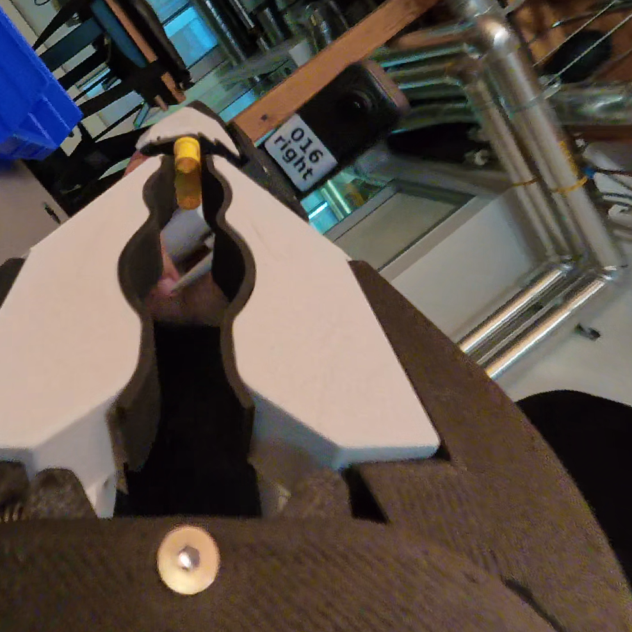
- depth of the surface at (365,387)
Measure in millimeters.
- 79 millimeters
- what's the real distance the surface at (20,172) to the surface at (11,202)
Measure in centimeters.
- 13.1 centimeters
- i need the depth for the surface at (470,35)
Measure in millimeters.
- 2518 millimeters
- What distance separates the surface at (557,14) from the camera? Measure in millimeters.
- 3255 millimeters
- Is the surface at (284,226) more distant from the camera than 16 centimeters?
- Nope
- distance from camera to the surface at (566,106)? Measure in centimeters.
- 274.9 centimeters
